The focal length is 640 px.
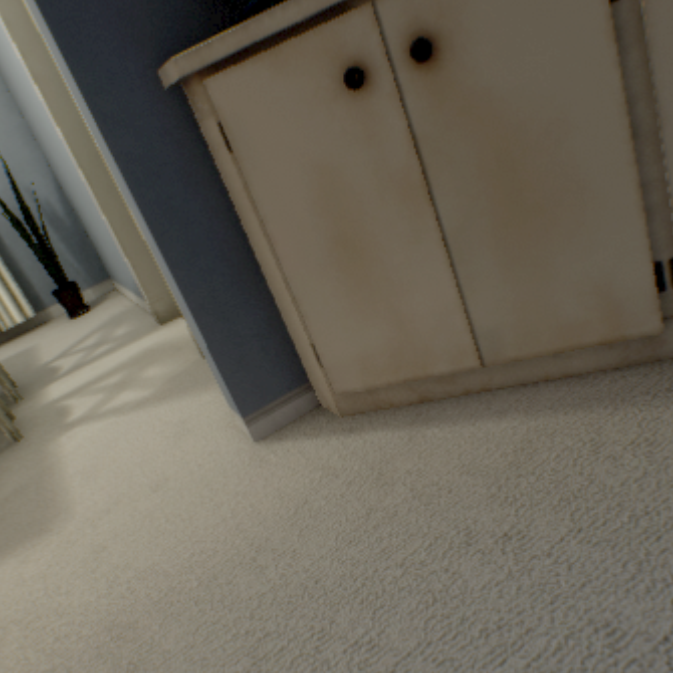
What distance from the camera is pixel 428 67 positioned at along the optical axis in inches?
50.8

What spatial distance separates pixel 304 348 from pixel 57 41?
2.92ft

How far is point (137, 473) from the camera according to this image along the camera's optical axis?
1890 millimetres

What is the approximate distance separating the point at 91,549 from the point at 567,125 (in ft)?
4.75

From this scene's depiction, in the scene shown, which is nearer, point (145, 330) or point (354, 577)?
point (354, 577)

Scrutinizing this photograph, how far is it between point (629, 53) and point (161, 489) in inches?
57.9

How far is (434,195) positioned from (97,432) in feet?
5.17

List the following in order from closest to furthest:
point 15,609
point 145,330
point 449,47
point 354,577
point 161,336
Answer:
point 354,577
point 449,47
point 15,609
point 161,336
point 145,330

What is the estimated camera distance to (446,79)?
4.23 ft

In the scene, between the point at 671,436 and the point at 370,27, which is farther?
the point at 370,27

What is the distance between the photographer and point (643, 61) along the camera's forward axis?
121 cm

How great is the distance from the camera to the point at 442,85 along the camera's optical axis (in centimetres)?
130

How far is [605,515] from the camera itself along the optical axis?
1.07 m

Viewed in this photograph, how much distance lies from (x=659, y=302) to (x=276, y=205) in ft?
2.83

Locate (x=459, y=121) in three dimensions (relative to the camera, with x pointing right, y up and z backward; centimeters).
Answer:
(24, 42, -132)

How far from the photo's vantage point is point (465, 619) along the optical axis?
0.97m

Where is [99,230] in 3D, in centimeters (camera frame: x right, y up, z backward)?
(-146, 63, -401)

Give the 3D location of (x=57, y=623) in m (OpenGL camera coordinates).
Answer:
(-0.61, -0.63, -1.34)

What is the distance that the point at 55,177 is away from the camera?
486 cm

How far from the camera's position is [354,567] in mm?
1169

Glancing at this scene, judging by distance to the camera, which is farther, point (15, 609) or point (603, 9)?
point (15, 609)

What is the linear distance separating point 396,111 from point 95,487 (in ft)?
4.49

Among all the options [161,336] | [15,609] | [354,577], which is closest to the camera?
[354,577]
